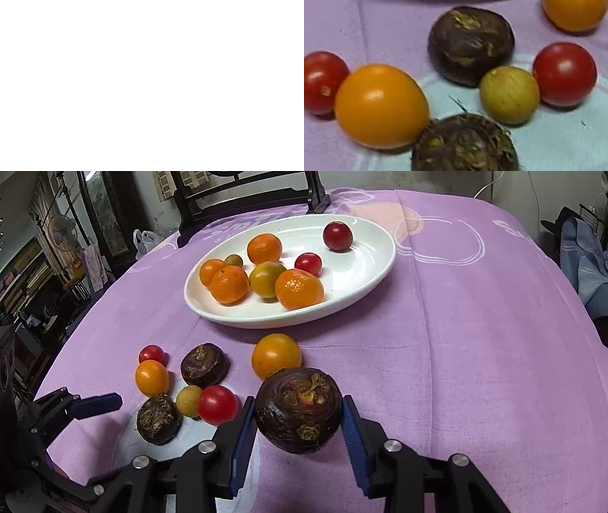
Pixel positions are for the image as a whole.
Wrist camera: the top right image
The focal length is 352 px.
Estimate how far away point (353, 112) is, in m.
0.128
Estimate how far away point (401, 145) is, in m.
0.139
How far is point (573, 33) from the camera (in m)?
0.197
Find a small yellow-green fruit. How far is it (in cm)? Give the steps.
Pixel: (510, 94)
Endpoints: (509, 66), (509, 126)
Size in pixels = 126 − 66 = 60 px
Actual size ≈ 2.6 cm
Distance from the camera = focal length × actual size ÷ size in pixels = 352 × 2.6 ÷ 60 = 15.3 cm
